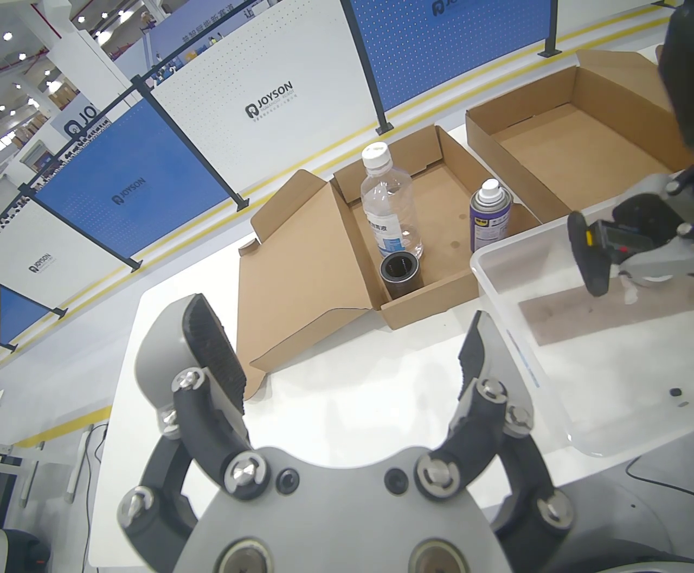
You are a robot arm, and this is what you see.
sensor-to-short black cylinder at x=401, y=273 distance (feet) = 1
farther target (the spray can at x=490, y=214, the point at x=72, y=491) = point at x=72, y=491
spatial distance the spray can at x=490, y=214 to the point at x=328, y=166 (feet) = 7
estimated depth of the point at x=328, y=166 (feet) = 7
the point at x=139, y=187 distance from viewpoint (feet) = 7
